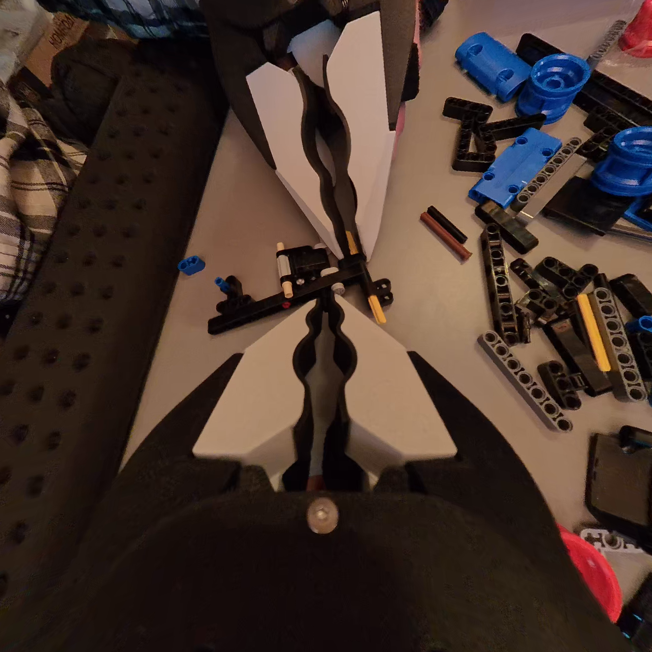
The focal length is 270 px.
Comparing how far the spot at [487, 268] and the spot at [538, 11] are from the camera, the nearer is the spot at [487, 268].
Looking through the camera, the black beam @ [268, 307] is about 16.2 cm away.
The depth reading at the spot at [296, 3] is 11.1 cm.
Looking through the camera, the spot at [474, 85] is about 19.4 cm away.
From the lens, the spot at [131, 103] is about 21.8 cm away.
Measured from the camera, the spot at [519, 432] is 13.3 cm away.
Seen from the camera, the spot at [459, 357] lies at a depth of 14.7 cm.
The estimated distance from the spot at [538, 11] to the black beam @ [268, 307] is 29.6 cm.
